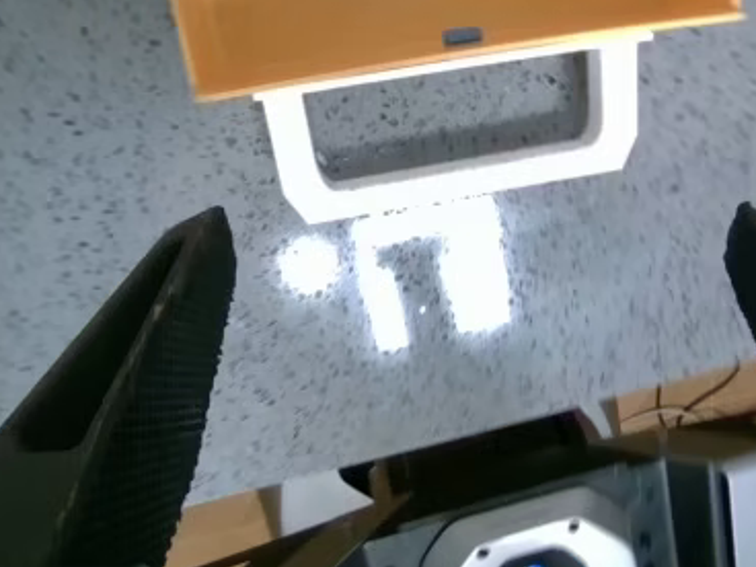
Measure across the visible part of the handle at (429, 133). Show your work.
Actual span ≈ 14.5 cm
Edge pixels: (276, 159), (637, 98)
Span in the image = sqrt((637 - 276)^2 + (159 - 98)^2) = 366 px
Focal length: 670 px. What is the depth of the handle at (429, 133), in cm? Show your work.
Distance = focal length * actual span / span in the image = 670 * 14.5 / 366 = 26.5 cm
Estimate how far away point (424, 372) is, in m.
0.331
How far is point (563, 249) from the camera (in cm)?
32.2
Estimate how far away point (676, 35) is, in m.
0.298
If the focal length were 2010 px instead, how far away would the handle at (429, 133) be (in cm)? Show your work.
Distance = focal length * actual span / span in the image = 2010 * 14.5 / 366 = 79.6 cm
